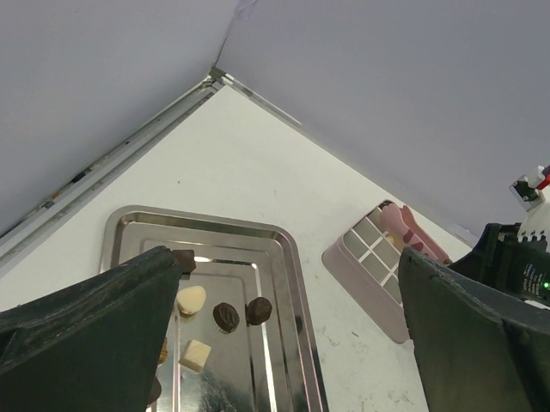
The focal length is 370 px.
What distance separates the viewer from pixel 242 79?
0.79m

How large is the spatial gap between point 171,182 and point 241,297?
196 millimetres

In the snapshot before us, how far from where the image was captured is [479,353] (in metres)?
0.08

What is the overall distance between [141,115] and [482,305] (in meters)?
0.61

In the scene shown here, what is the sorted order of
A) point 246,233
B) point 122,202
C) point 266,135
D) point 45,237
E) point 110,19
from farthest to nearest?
point 266,135
point 246,233
point 122,202
point 45,237
point 110,19

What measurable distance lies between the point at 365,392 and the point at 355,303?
0.13 metres

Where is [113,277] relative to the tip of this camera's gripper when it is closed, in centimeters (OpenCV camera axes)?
(-5.0, 0.2, -3.9)

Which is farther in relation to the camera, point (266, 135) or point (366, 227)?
point (266, 135)

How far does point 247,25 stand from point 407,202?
1.583 feet

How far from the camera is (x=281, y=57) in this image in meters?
0.72

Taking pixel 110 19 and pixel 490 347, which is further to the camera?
pixel 110 19

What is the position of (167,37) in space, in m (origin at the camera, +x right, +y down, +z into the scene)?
(-0.149, -0.234, 0.525)

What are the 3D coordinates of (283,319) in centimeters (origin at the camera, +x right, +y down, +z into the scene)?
(1.1, 14.9, 48.3)

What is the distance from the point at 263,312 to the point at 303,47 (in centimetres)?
49.4

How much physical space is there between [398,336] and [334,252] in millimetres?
154

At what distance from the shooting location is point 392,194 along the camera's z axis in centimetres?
78.2

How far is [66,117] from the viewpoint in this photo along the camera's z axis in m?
0.43

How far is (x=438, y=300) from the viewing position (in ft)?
0.33

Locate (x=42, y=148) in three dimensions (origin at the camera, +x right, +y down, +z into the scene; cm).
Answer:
(-25.4, -6.2, 42.0)

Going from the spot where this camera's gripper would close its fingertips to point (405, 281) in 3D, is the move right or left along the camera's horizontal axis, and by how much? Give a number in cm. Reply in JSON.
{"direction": "right", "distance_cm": 4.5}

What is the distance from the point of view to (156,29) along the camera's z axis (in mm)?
487

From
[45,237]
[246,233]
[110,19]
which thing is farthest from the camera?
[246,233]

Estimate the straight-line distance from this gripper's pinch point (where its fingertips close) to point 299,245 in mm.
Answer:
429

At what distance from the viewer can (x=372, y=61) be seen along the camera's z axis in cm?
66.4

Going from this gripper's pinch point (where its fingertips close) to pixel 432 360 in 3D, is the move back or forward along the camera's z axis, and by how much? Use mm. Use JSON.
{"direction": "back", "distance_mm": 43}

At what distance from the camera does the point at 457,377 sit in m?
0.09

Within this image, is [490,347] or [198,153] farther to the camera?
[198,153]
